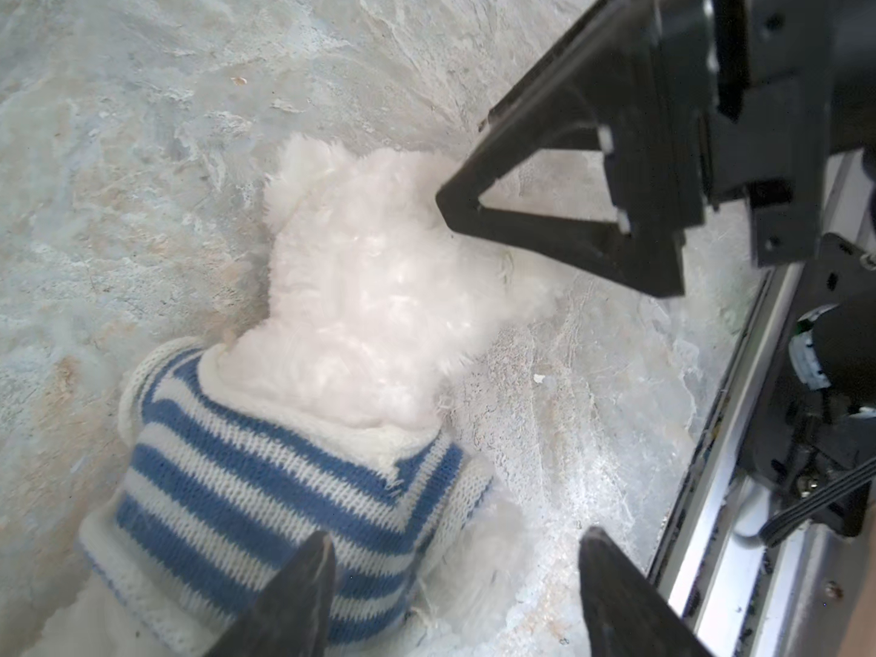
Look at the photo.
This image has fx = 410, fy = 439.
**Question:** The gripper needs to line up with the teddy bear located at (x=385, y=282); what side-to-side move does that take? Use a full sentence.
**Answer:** Measured sideways from the fingers, the position of the teddy bear located at (x=385, y=282) is 2.6 centimetres left.

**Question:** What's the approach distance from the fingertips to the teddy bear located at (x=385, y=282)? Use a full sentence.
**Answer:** Along where the gripper points, the separation between its tips and the teddy bear located at (x=385, y=282) is 8.8 centimetres.

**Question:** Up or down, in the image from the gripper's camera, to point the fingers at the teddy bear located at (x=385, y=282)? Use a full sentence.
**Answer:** Seen from the hand camera, aiming at the teddy bear located at (x=385, y=282) calls for a shift up.

